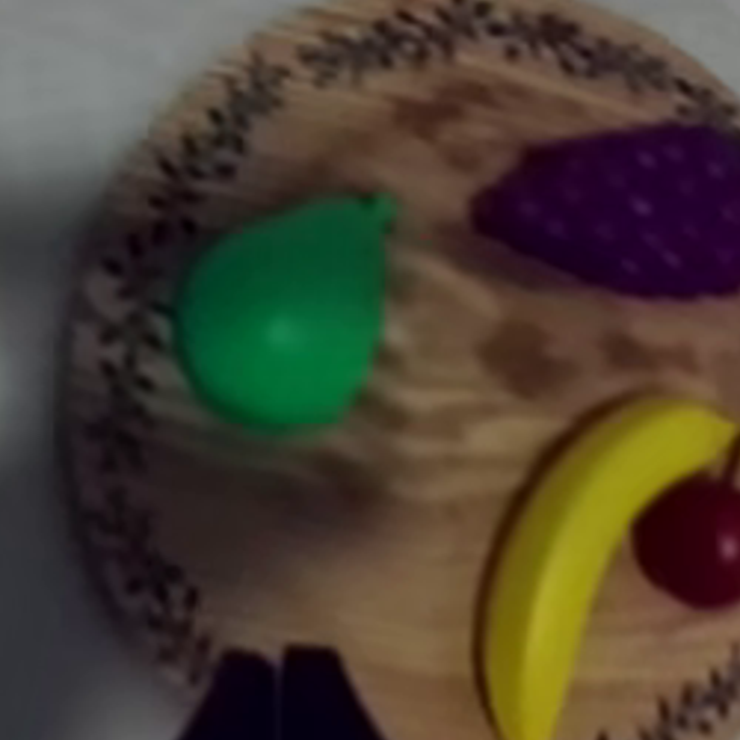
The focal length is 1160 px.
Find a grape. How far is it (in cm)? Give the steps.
Position in the image: (643, 205)
Edge pixels: (645, 125), (645, 297)
Span in the image = 297 - 125 = 172 px
True span ≈ 5.9 cm
Distance = focal length * true span / span in the image = 1160 * 5.9 / 172 = 39.8 cm
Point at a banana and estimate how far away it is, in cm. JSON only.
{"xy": [575, 560], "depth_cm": 36.5}
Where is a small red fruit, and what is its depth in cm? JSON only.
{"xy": [705, 540], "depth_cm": 37.4}
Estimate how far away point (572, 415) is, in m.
0.405
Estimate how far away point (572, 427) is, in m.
0.404
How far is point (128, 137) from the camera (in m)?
0.375
